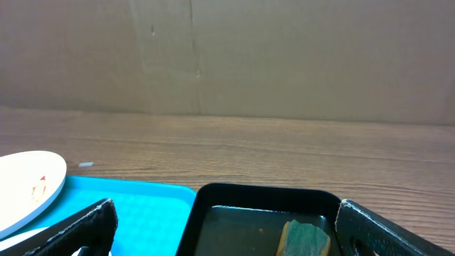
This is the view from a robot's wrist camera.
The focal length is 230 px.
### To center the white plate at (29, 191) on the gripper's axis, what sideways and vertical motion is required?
Left 12.4 inches, then down 6.9 inches

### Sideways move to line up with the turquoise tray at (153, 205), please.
Left 4.3 inches

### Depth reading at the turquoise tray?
13.8 inches

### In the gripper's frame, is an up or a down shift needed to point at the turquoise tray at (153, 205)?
Down

